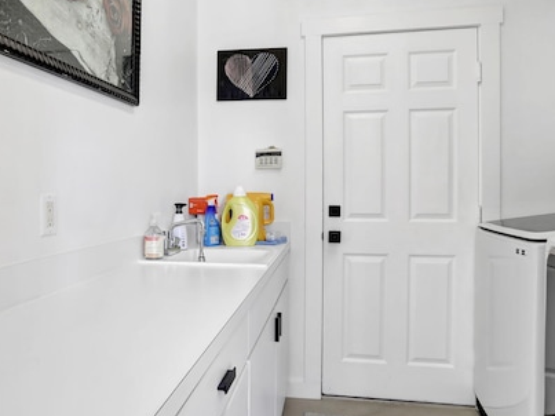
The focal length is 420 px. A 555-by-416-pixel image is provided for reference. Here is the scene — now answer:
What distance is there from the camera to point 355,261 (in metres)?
2.36

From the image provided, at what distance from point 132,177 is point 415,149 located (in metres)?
1.47

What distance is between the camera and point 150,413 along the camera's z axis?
1.78 ft

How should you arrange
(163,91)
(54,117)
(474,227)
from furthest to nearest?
(474,227) > (163,91) > (54,117)

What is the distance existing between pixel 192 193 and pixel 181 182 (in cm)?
19

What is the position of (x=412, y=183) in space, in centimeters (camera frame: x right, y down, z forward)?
(72, -14, 229)

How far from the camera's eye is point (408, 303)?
2344 millimetres

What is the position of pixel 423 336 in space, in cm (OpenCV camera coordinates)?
(77, 68, 234)

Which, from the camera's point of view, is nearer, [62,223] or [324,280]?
[62,223]

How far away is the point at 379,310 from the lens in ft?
7.75

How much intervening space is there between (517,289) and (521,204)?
65cm

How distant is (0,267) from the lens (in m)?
0.95

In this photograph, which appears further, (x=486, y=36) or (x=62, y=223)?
(x=486, y=36)

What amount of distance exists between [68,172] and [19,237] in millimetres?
254

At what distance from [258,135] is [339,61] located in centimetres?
61

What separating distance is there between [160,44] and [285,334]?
1.58 meters

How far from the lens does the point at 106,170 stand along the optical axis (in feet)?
4.65

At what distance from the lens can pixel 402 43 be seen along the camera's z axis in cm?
224

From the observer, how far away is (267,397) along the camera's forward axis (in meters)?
1.61

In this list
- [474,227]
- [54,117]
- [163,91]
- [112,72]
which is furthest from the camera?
[474,227]

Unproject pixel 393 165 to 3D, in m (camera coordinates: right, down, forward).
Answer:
(0.62, -0.23, 2.30)

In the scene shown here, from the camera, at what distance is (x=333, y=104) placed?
2.31 metres
